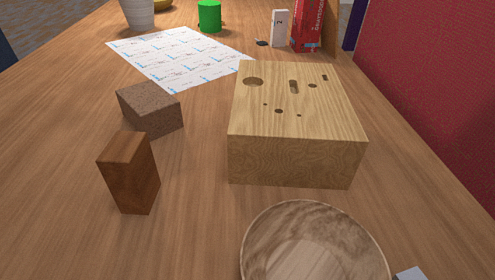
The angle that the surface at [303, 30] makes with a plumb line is 0 degrees.
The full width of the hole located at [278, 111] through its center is 1 cm.
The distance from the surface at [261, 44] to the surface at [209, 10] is 15 cm.
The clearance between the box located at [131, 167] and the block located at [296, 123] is 7 cm.
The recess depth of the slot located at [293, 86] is 1 cm.
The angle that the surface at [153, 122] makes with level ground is 90 degrees.
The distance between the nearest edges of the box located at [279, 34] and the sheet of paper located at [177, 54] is 8 cm.
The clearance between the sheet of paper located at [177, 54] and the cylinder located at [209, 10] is 1 cm.
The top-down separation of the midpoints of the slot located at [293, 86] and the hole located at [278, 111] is 6 cm.
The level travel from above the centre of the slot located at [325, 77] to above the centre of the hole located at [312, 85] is 3 cm.
